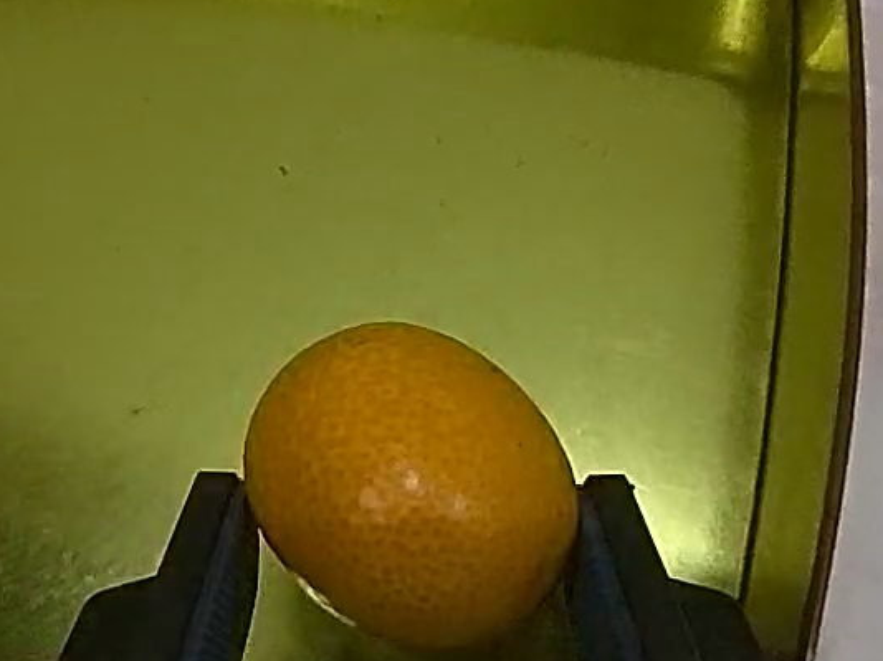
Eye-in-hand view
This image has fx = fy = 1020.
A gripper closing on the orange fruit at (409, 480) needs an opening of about 0.04 m.
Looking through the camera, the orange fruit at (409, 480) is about 0.10 m away.
